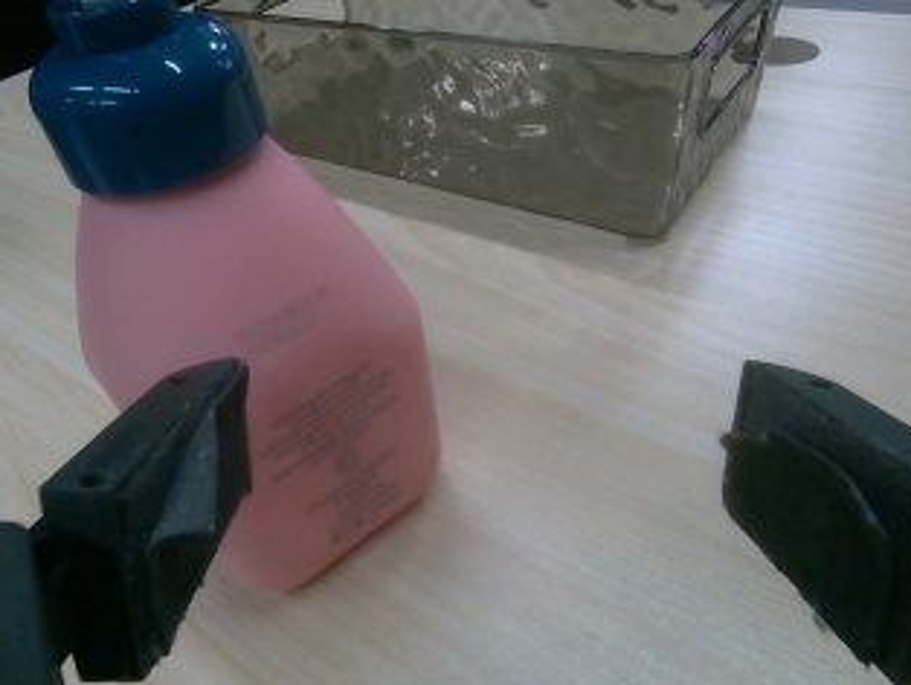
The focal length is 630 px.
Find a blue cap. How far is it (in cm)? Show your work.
Location: (140, 88)
Opposite edges: (30, 97), (256, 97)
Size in pixels = 256 - 30 = 226 px
Real size: about 3.6 cm
Depth = focal length * real size / size in pixels = 630 * 3.6 / 226 = 10.0 cm
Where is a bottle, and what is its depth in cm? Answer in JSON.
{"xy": [230, 268], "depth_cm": 11.5}
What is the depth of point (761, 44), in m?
0.300
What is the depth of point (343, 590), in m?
0.171
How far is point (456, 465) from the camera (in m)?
0.196
